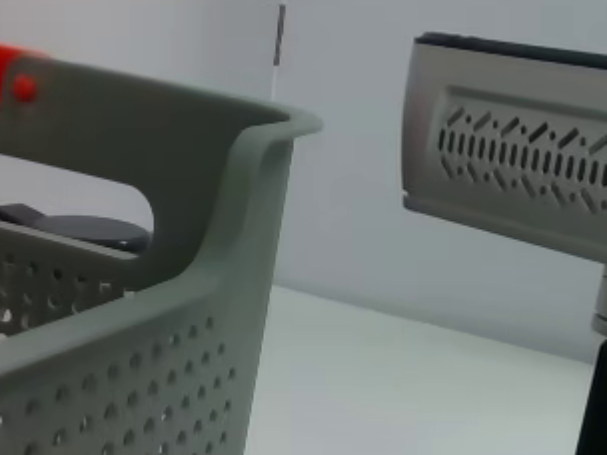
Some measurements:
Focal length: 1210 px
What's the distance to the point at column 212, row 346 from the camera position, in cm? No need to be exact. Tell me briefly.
The point at column 212, row 346 sits about 34 cm away.
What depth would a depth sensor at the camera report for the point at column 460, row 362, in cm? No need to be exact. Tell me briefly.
It's about 80 cm away.
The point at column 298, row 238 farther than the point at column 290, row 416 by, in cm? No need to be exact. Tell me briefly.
The gap is 26 cm.
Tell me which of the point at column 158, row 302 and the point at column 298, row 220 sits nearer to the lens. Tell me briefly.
The point at column 158, row 302 is closest.
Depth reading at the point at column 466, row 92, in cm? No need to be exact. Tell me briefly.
Somewhere near 28 cm.
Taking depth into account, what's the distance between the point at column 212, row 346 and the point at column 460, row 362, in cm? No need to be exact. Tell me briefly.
48 cm
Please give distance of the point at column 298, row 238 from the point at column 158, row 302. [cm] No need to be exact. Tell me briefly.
I'd say 64 cm.
